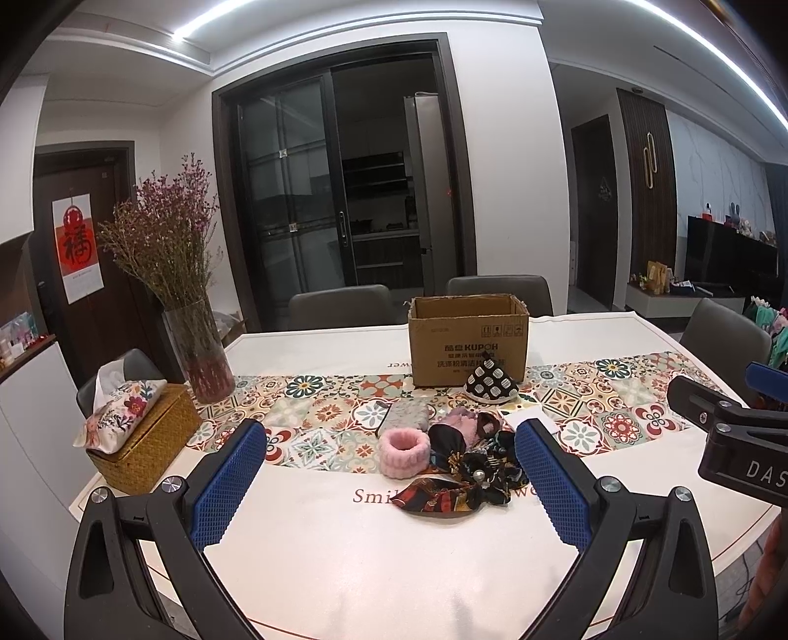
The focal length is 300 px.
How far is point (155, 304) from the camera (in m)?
1.639
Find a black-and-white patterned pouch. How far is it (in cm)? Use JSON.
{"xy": [491, 381], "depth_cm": 52.9}
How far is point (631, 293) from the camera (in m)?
2.122
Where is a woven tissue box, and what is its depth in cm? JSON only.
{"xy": [148, 440], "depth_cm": 39.2}
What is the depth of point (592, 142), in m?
2.283
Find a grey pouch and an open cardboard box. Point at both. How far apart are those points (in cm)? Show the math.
Grey pouch: at (405, 416), depth ≈ 51.8 cm
Open cardboard box: at (468, 339), depth ≈ 55.3 cm
Difference across the image ≈ 17.9 cm
Depth difference = 55.3 - 51.8 = 3.5 cm
Total distance = √(difference across the image² + depth difference²) = √(17.9² + 3.5²) = 18.2 cm
